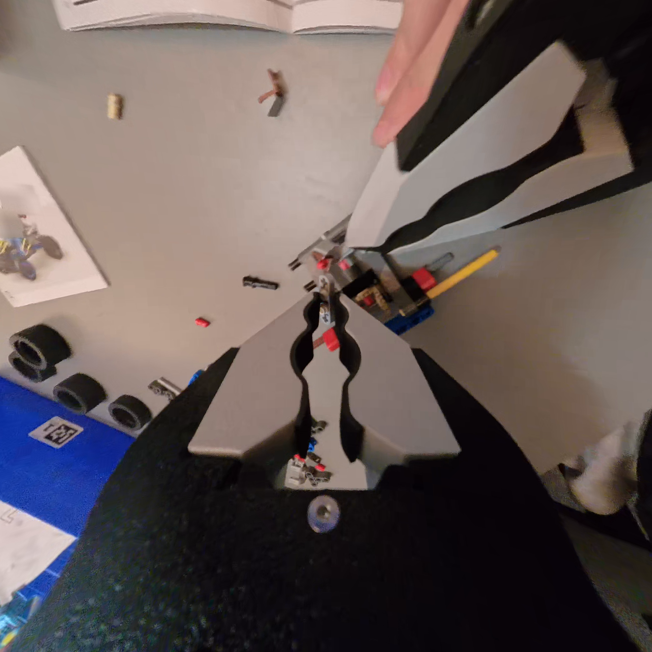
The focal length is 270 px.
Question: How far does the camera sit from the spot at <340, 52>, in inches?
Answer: 5.0 in

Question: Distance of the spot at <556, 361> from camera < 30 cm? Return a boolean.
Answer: true

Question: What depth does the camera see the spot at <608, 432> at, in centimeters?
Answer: 18.3 cm

